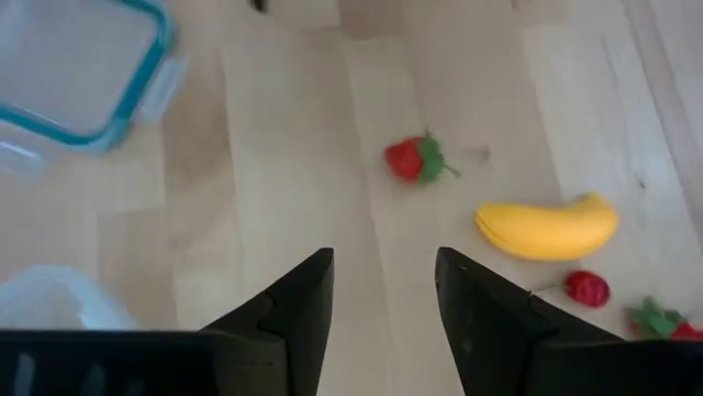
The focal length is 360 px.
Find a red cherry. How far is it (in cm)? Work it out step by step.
Pixel: (587, 287)
Edge pixels: (580, 302), (594, 274)
Apparent span = sqrt((594 - 580)^2 + (302 - 274)^2) = 31 px
Real span ≈ 2.1 cm
Distance from the camera = focal length * real span / apparent span = 360 * 2.1 / 31 = 24.4 cm
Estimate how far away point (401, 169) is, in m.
0.24
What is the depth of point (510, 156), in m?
0.27
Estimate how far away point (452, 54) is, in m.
0.28
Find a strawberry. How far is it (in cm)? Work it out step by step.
Pixel: (413, 155)
Edge pixels: (392, 169), (442, 154)
Apparent span = sqrt((442 - 392)^2 + (169 - 154)^2) = 52 px
Real span ≈ 3.5 cm
Distance from the camera = focal length * real span / apparent span = 360 * 3.5 / 52 = 24.2 cm
